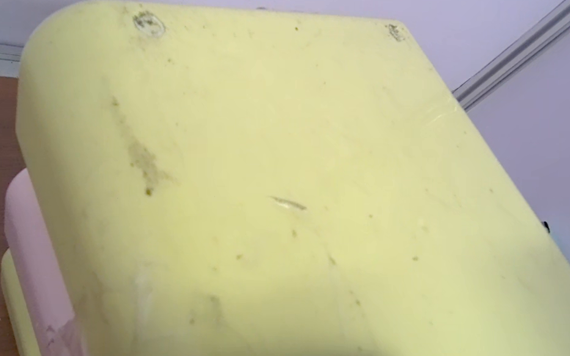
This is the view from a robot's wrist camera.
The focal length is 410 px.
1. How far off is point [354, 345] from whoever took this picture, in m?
Close to 0.116 m.
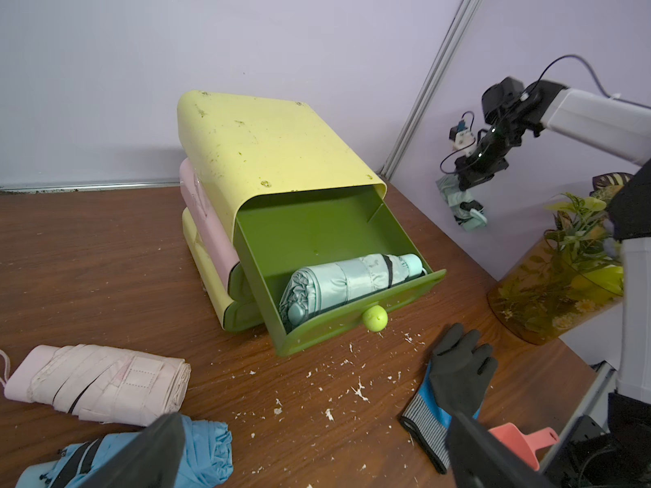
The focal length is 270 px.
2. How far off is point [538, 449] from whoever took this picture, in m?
Close to 0.382 m.
